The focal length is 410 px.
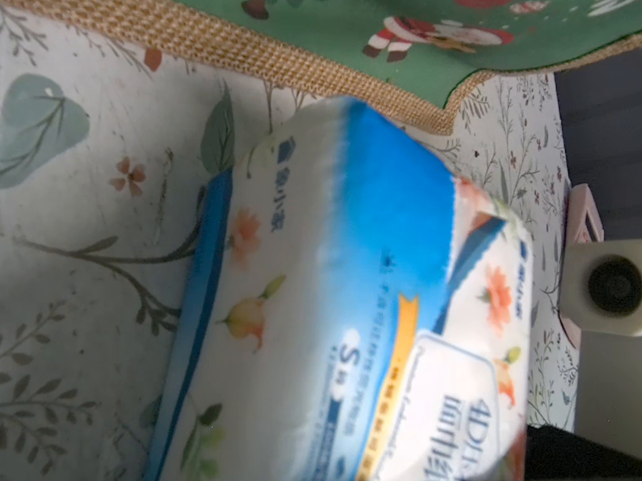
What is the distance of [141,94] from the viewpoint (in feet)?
0.391

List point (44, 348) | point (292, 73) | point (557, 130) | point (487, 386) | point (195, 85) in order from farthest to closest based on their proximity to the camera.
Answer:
point (557, 130) > point (292, 73) > point (195, 85) > point (487, 386) > point (44, 348)

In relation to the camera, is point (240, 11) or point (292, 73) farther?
point (292, 73)

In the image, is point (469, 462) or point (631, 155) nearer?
point (469, 462)

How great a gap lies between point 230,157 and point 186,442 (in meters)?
0.091

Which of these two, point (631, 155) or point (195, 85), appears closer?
point (195, 85)

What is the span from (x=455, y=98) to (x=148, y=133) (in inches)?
8.18

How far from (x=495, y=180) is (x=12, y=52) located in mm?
329

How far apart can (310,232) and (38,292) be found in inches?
2.66

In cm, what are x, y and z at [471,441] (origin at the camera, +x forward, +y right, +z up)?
(10.5, 3.5, -4.6)

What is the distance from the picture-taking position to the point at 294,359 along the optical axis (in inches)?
3.31

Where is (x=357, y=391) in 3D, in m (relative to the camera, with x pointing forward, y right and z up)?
(0.086, 0.007, -0.029)

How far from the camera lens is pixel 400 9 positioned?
0.170 metres

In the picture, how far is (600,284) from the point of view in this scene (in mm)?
169

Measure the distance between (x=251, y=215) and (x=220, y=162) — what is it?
0.147ft

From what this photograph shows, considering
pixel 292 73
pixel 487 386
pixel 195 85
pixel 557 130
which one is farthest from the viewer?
pixel 557 130

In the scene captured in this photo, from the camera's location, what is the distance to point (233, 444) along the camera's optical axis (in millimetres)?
81

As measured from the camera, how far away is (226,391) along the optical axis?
87 mm

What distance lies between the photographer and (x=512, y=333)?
0.118 metres

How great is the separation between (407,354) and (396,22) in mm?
145

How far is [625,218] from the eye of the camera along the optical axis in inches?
21.77

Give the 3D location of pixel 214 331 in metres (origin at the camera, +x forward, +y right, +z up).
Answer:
(0.098, -0.027, -0.021)

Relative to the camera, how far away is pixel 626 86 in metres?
0.531
